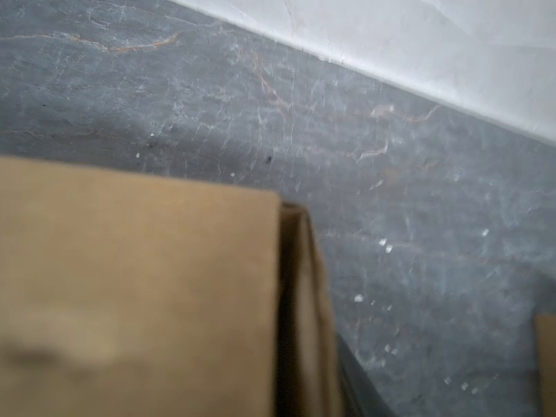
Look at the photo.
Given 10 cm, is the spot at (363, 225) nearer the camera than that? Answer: No
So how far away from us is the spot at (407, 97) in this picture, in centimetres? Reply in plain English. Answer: The spot at (407, 97) appears at a camera distance of 29.7 cm.
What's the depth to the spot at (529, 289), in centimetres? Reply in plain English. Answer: The distance from the camera to the spot at (529, 289) is 20.7 cm.
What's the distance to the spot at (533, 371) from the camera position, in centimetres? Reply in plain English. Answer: The distance between the camera and the spot at (533, 371) comes out to 17.8 cm.
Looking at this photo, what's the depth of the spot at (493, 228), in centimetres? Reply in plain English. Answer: In camera coordinates, the spot at (493, 228) has a depth of 23.0 cm.
